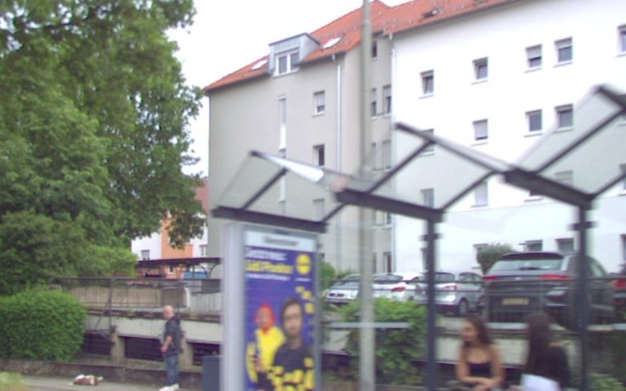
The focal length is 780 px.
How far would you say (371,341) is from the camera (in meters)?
12.2

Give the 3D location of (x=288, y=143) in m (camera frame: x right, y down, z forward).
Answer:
(-1.35, -2.58, 40.78)

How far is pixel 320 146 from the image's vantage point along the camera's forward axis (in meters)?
39.6

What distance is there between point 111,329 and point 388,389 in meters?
9.00

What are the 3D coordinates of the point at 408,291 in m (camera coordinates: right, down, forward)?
(1.64, 1.61, 13.39)

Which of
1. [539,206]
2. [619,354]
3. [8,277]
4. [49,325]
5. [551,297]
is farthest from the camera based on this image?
[539,206]

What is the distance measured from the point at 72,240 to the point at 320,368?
15736 millimetres

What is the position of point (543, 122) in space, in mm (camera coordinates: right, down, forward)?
(9447, -2846, 33442)

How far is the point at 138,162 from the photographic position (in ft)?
132

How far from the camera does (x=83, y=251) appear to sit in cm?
2301

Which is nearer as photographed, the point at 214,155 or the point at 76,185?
the point at 76,185

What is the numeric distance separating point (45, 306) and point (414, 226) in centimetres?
2125

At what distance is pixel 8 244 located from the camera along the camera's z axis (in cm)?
2173

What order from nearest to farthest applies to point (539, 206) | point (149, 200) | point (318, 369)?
point (318, 369) → point (539, 206) → point (149, 200)

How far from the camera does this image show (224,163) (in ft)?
143

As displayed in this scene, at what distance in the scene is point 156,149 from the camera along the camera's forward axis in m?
39.0

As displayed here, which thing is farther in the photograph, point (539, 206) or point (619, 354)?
point (539, 206)

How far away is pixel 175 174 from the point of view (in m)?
40.0

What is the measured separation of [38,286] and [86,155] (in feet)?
23.8

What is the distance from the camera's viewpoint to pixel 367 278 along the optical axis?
12.4m

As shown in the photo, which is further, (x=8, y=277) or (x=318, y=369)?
(x=8, y=277)

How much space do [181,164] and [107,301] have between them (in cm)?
2017

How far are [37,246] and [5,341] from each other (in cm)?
295
